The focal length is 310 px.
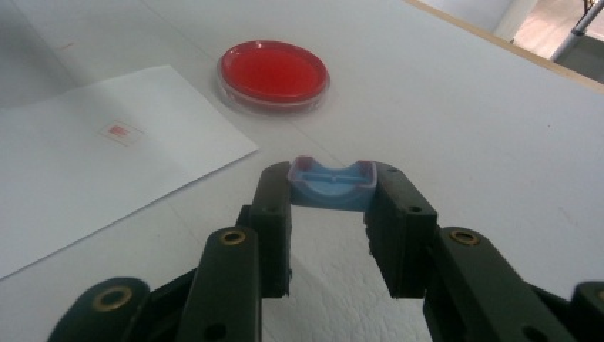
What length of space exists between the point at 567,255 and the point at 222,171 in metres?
0.190

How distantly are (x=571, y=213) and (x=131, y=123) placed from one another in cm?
26.9

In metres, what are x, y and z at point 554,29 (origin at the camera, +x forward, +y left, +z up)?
(2.445, -2.024, 1.133)

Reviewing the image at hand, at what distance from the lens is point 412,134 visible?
0.213 metres

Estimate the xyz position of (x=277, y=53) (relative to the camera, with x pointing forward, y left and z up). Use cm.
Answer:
(23.2, 1.8, 8.9)

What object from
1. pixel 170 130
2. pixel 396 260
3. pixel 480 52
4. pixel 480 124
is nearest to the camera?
pixel 396 260

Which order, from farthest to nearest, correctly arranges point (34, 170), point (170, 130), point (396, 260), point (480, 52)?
point (480, 52), point (170, 130), point (34, 170), point (396, 260)

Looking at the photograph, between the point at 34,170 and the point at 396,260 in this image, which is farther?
the point at 34,170

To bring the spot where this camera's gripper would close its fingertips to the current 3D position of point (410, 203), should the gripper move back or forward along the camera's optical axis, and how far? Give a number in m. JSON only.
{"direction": "back", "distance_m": 0.038}

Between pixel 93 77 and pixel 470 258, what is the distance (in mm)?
233

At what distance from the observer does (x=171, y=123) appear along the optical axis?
0.600 feet

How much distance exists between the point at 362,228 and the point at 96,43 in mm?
232

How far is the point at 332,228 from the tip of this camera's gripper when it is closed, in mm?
45

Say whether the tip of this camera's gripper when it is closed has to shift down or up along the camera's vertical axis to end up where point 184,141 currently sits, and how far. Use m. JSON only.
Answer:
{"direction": "up", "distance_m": 0.025}

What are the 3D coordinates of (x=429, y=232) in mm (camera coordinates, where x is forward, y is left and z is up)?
(70, -29, -14)

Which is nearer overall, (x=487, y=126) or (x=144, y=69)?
(x=144, y=69)

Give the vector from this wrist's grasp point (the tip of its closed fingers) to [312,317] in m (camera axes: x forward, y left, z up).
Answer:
(0.010, 0.004, -0.050)

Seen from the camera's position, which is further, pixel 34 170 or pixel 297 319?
pixel 34 170

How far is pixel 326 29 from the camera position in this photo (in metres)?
0.307

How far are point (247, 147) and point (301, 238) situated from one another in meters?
0.065

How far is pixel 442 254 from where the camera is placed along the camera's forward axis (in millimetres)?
64

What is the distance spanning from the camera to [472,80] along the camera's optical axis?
284 millimetres

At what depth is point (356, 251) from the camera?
0.146 metres

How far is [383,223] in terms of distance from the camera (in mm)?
83

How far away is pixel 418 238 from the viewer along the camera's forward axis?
0.071m

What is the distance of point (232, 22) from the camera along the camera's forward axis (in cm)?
28.6

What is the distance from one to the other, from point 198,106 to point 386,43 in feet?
0.675
